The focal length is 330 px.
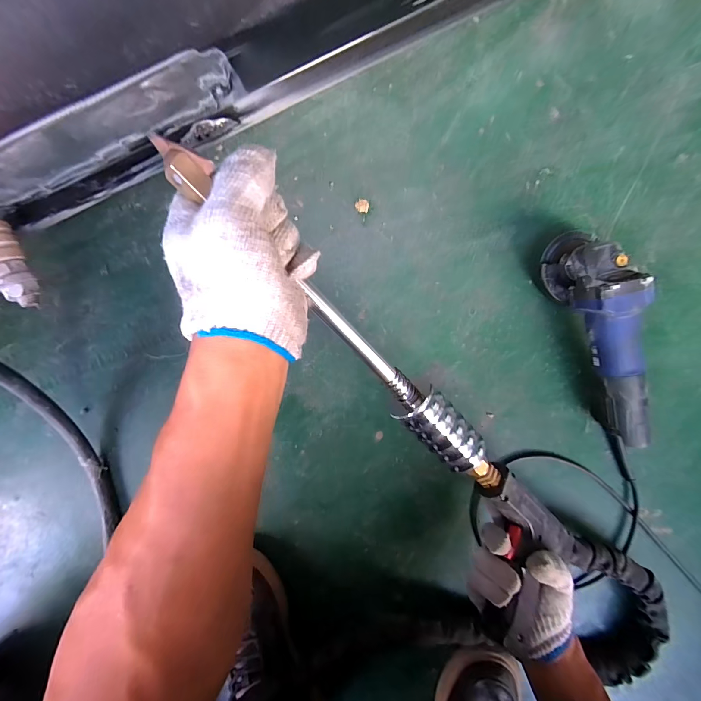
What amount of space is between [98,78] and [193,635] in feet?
0.930

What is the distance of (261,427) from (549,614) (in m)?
0.383

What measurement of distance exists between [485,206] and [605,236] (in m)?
0.183

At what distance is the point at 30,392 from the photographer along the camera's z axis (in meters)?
0.385

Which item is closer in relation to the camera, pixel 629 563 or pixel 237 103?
pixel 237 103

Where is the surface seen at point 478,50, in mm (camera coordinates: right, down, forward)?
(197, -460, 510)

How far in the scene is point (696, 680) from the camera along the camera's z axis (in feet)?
1.528

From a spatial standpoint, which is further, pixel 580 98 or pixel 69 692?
pixel 580 98

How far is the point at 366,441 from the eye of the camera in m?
0.484

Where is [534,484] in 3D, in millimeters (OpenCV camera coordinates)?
(272, 198, 491)

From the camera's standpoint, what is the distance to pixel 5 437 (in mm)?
471

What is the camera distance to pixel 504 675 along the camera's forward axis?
42.3cm

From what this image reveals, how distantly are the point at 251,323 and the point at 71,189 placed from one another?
0.168 m

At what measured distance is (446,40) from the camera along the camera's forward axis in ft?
1.672

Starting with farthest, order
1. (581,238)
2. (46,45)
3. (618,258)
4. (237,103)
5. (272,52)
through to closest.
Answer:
(581,238) → (618,258) → (237,103) → (272,52) → (46,45)

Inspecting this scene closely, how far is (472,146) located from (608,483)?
53.7 cm

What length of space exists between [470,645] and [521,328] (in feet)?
1.429

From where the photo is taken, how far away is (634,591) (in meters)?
0.425

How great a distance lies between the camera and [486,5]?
0.803 ft

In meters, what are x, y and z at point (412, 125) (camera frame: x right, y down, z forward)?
(0.094, -0.340, 0.504)

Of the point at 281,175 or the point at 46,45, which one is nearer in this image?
the point at 46,45

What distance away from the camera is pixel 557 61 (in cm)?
50.7

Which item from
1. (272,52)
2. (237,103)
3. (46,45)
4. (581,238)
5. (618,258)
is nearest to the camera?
(46,45)
